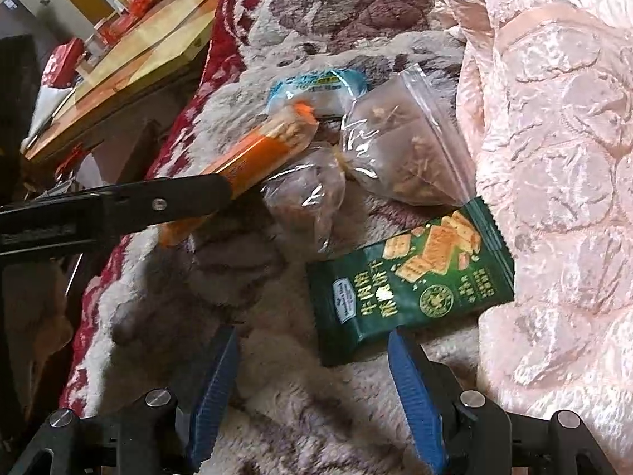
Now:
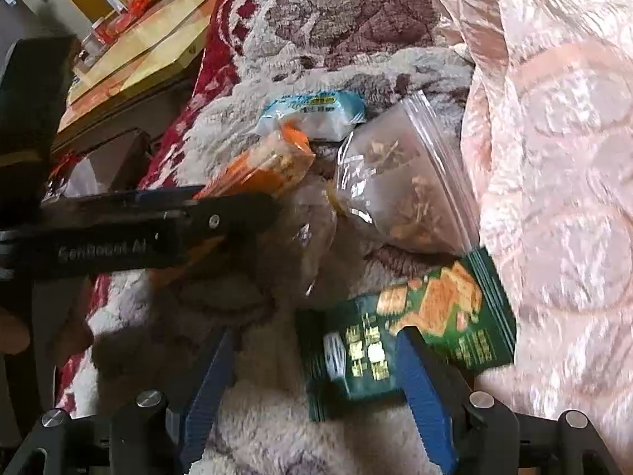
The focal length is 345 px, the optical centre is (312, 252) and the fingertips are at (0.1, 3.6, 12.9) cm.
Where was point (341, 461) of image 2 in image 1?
[354, 401]
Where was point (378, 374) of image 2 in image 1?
[386, 312]
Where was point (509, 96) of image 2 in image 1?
[497, 64]
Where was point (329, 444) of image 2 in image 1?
[342, 385]
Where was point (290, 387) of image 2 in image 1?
[302, 333]
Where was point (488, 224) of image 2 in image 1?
[483, 177]
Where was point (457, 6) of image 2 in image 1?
out of view
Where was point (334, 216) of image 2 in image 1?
[342, 177]
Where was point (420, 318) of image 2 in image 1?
[424, 260]
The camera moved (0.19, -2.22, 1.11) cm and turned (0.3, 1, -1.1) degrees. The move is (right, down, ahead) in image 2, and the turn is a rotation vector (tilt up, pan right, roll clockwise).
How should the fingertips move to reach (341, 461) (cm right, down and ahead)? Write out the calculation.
Same point in image 1: (354, 401)
Lens distortion: too large to triangulate
Depth by eye ≈ 12.0 cm
Right of the camera ≈ 1.2 cm
Down from the camera ≈ 8.4 cm
Offset = (right, down, depth) - fingertips = (1.2, 8.4, 12.0) - (0.1, 3.6, 12.9) = (1.1, 4.8, -0.9) cm
If I closed now, would that point be between the fingertips? no
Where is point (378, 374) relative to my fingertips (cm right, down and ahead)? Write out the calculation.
Same point in image 1: (386, 312)
Lens distortion: too large to triangulate
Depth by eye ≈ 13.0 cm
Right of the camera ≈ 2.6 cm
Down from the camera ≈ 4.9 cm
Offset = (right, down, depth) - fingertips = (2.6, 4.9, 13.0) - (0.1, 3.6, 12.9) = (2.5, 1.3, 0.1) cm
If I closed now, would that point be between the fingertips? maybe
